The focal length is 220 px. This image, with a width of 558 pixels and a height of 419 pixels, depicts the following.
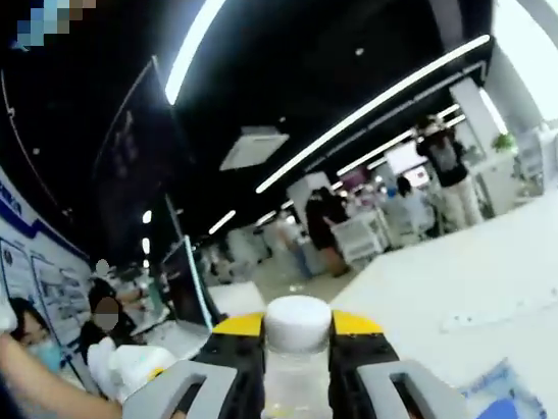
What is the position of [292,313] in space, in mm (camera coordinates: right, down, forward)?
(6, 49, 94)

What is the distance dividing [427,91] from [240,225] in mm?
5611

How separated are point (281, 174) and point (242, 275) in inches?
100.12

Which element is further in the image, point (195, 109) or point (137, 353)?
point (195, 109)

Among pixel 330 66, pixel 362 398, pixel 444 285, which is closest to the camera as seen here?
pixel 362 398

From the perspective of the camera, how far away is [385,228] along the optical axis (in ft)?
10.34

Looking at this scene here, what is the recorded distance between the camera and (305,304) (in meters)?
0.10

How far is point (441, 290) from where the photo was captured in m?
0.41

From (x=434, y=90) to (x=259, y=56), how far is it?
421.1cm

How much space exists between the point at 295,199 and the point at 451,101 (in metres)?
4.94

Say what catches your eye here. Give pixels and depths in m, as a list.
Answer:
- white cap [298, 321]: 0.090 m

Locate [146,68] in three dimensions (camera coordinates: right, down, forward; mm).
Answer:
(-365, -380, 409)

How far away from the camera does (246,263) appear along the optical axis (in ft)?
16.20

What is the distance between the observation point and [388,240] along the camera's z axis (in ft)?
10.17

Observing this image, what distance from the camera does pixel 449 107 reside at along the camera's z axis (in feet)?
12.33

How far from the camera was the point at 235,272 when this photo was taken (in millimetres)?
4801

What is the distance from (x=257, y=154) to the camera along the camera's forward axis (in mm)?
3459

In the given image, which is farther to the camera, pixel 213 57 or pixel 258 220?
pixel 258 220
